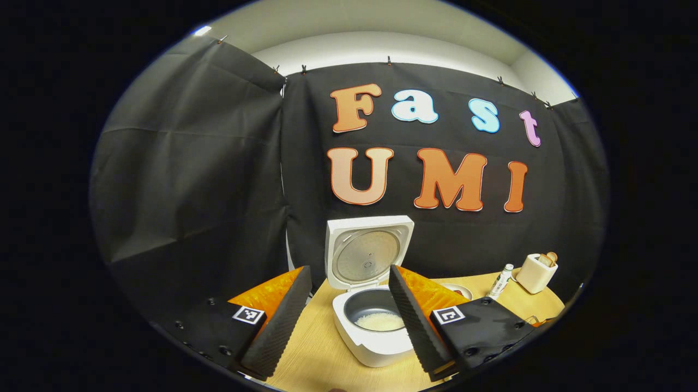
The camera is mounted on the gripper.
What's the distance from my viewpoint to point [433, 291]?
Options: 31 cm | 21 cm | 14 cm | 9 cm
=> 9 cm
I'd like to know the distance between point [223, 274] and point [339, 197].
Options: 49 cm | 71 cm | 102 cm | 146 cm
=> 71 cm
Where along the depth axis is point [223, 274], counting from the camera?
Options: 96 cm | 52 cm
=> 52 cm
How much is the distance from point [433, 291] to point [292, 264]?
Options: 51 cm | 108 cm
=> 108 cm
Is point [339, 197] more distant from the camera than 50 cm?
Options: Yes | No
=> Yes
Judging by depth only, is point [451, 130] nearer to the viewer than point [274, 155]?
Options: No | Yes
=> Yes
What's the range from the camera to point [292, 163]?
Options: 166 cm | 94 cm
=> 94 cm
Between point [451, 130] and point [292, 163], what's the distance?
Options: 87 cm | 58 cm
=> 87 cm
